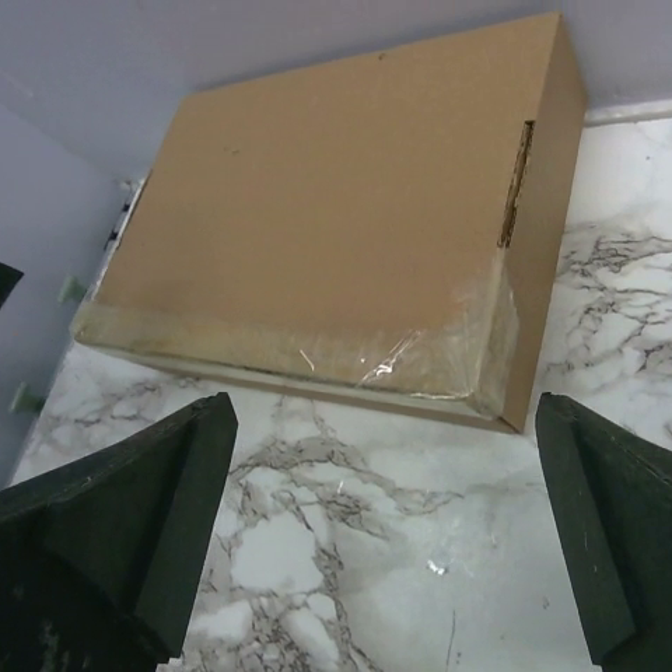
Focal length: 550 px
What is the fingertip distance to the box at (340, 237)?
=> 126 millimetres
